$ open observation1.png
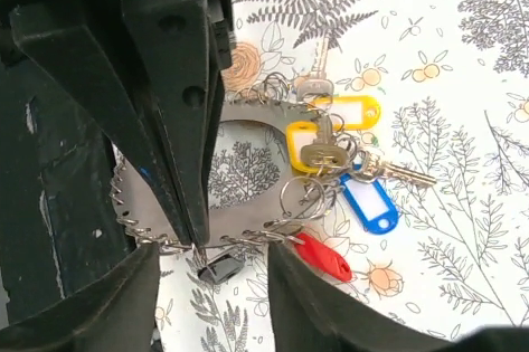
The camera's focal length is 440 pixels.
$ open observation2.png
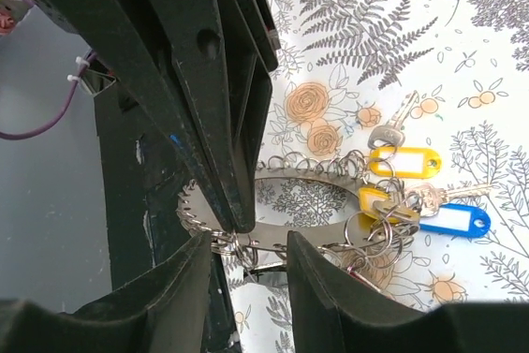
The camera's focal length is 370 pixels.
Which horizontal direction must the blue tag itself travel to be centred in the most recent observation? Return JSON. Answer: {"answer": "left"}
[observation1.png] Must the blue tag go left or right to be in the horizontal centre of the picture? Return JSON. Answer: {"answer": "left"}
